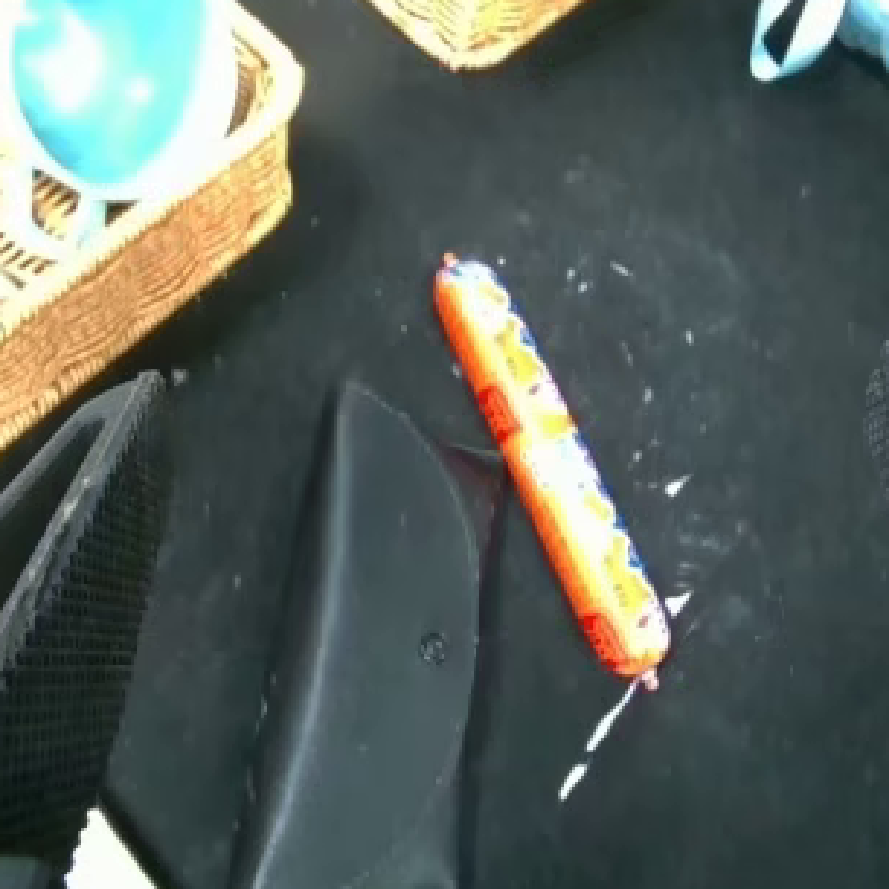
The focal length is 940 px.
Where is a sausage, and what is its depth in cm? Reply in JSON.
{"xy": [550, 472], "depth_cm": 33.1}
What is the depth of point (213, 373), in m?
0.350
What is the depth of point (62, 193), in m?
0.352
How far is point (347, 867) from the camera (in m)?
0.268
